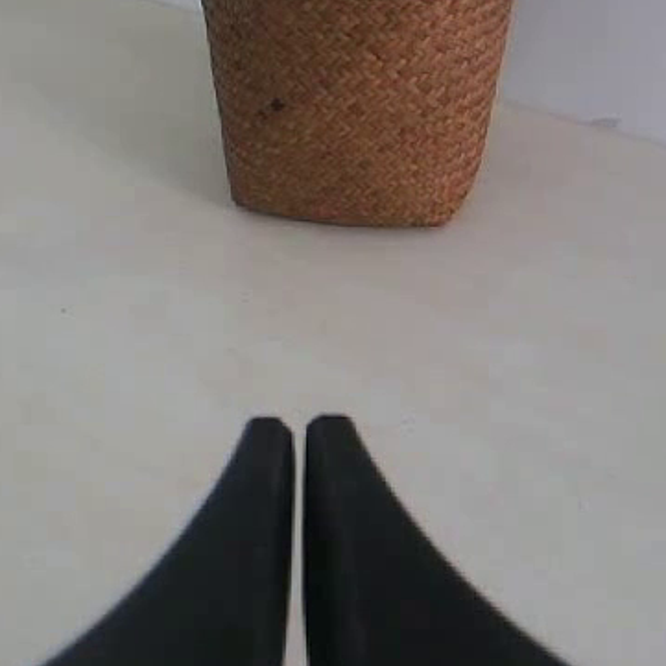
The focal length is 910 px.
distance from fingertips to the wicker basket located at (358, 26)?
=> 44.3 cm.
